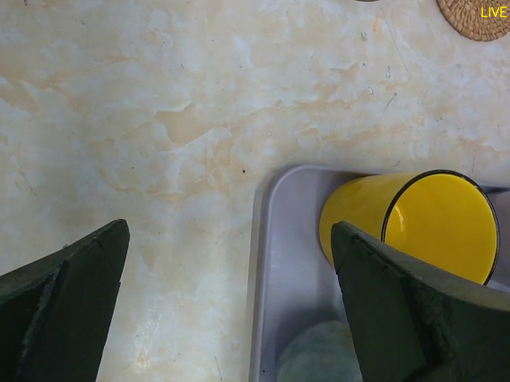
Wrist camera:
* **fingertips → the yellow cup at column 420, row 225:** 19.2 cm
